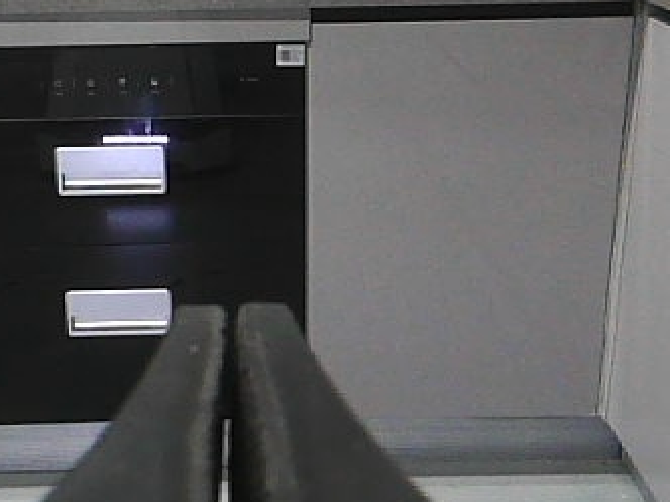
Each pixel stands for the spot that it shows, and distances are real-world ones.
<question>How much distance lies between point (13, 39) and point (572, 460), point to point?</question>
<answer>around 1.12 metres</answer>
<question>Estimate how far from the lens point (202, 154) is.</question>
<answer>around 1.47 metres</answer>
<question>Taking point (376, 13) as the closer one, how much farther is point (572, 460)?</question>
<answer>around 0.34 metres</answer>
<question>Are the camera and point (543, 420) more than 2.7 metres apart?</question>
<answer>no</answer>
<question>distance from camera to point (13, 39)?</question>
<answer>around 1.37 metres</answer>
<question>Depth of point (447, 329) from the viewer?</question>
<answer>around 1.62 metres</answer>
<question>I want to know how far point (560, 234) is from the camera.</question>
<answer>around 1.57 metres</answer>
